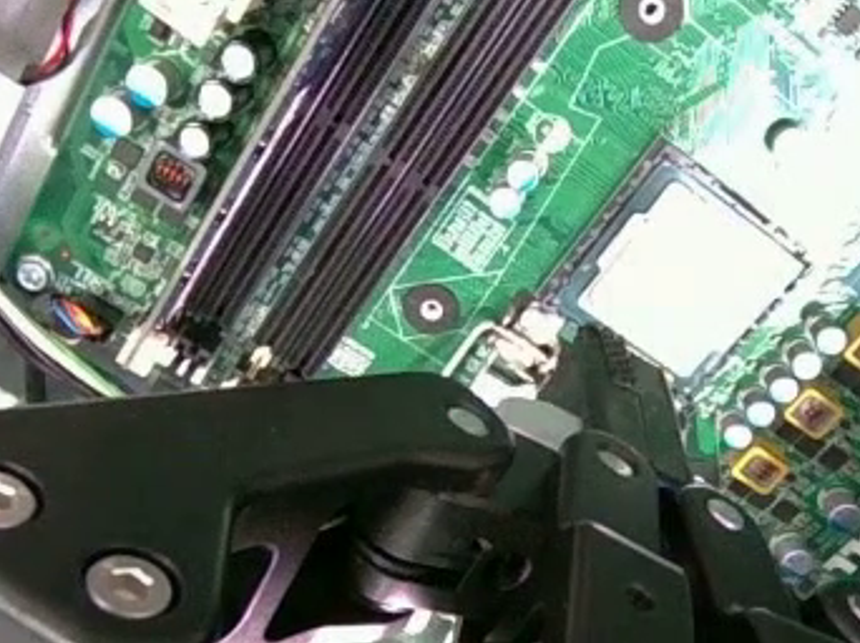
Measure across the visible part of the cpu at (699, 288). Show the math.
Actual size ≈ 3.5 cm
Edges: (620, 233), (752, 326)
Size in pixels = √((752 - 620)² + (326 - 233)²) = 161 px
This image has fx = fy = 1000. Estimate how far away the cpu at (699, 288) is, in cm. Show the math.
Depth = focal length · actual size / size in pixels = 1000 · 3.5 / 161 = 21.7 cm
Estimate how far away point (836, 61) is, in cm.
19.0
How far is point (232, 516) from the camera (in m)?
0.09
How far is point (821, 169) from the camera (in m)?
0.20
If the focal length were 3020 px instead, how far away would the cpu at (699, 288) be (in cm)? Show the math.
Depth = focal length · actual size / size in pixels = 3020 · 3.5 / 161 = 65.7 cm
